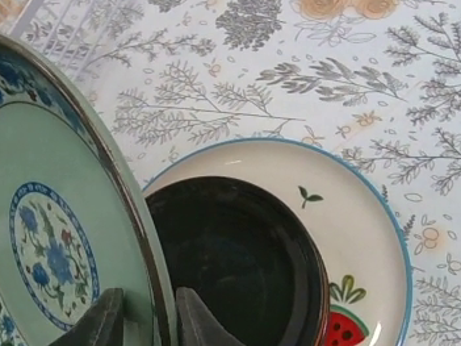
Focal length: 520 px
- the teal-green plate seen at <9, 141> left-right relation to gripper: left
- the teal-green plate seen at <9, 141> offset from the gripper tips along pointing direction: 57 millimetres
